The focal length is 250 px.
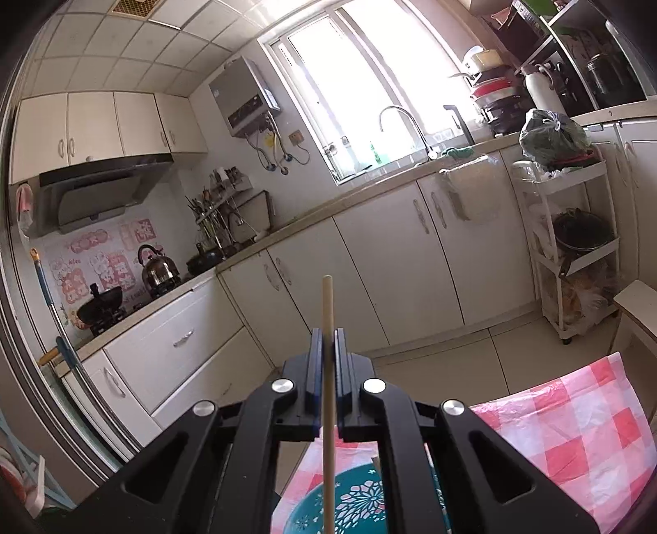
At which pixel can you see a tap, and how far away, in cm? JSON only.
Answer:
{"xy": [418, 131], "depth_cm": 112.9}

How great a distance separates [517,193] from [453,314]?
587 millimetres

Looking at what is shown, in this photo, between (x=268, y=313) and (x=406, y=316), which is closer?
(x=406, y=316)

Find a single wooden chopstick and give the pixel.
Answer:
[327,304]

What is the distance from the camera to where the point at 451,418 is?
0.06 meters

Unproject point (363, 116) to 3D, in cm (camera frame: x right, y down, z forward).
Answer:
(22.1, -100.0, 136.0)

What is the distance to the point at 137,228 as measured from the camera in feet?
4.61

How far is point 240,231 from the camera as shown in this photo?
1678 millimetres

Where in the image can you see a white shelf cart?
(594, 256)

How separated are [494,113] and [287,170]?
52.84 inches

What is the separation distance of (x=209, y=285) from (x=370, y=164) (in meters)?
1.19

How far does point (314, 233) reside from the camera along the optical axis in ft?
3.55

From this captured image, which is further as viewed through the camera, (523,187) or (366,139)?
(366,139)

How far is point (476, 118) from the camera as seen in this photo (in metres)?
1.11

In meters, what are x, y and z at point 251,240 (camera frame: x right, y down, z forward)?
(-0.523, -0.231, 1.637)

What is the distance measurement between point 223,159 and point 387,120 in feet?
3.95

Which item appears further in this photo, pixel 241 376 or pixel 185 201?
pixel 185 201

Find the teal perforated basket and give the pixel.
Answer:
(349, 505)

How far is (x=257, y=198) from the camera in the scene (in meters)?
1.67

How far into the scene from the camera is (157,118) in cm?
125.1

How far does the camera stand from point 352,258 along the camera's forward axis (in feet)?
3.52
